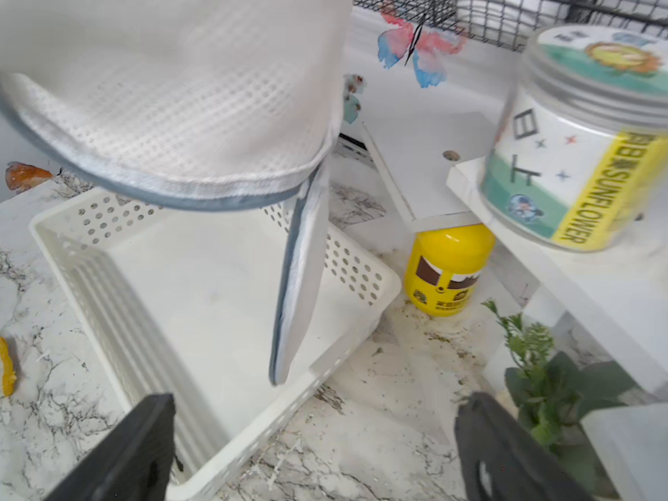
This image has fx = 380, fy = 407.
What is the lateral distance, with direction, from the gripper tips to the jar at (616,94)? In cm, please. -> About 12.9 cm to the right.
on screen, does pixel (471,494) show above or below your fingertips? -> In the photo, pixel (471,494) is below the fingertips.
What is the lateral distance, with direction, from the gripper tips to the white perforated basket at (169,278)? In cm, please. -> About 17.2 cm to the left.
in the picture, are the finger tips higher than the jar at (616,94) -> No.
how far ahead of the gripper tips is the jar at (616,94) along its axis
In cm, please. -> Roughly 10.1 cm.
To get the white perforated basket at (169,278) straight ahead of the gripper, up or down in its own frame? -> For pointing at the white perforated basket at (169,278), the required vertical shift in gripper coordinates is down.
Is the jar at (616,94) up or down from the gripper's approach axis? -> In the tool frame, pointing straight at the jar at (616,94) requires the gripper to move up.
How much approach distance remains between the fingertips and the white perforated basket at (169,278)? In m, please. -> The white perforated basket at (169,278) is 0.316 m ahead.
